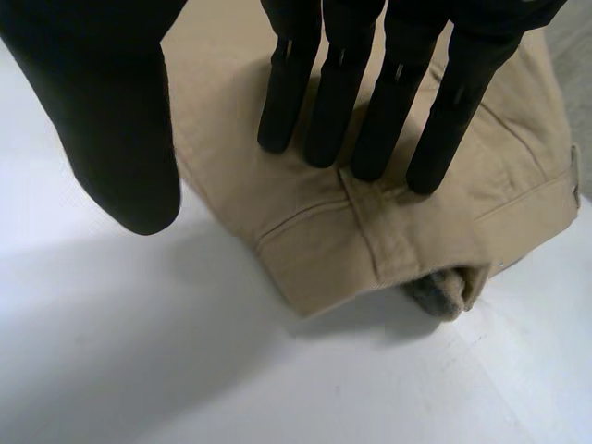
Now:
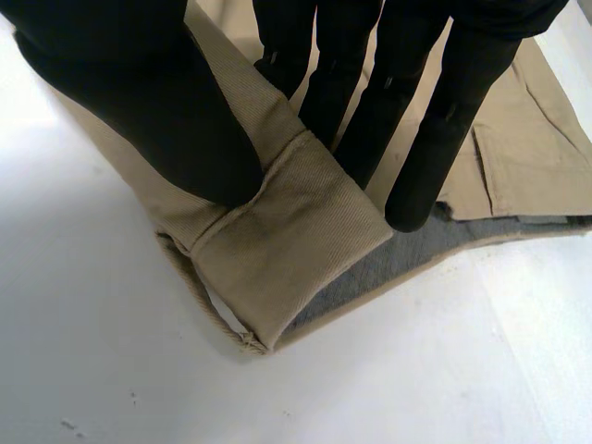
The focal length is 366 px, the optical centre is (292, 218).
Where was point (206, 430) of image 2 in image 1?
out of view
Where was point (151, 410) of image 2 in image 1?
out of view
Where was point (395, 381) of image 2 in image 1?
out of view
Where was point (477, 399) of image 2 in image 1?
out of view
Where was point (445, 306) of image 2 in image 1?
[455, 405]
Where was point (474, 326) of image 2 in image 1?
[489, 420]
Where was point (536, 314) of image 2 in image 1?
[542, 390]
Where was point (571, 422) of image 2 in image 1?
out of view
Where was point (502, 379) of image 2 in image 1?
out of view
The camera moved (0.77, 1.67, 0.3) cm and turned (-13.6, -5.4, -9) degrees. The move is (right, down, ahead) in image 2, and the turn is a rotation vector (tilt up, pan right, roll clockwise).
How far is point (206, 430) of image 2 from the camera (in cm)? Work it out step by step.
In image 1: out of view, so can't triangulate
Estimated depth ≈ 12.0 cm
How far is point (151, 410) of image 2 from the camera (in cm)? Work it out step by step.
In image 1: out of view, so can't triangulate
Estimated depth ≈ 11.6 cm
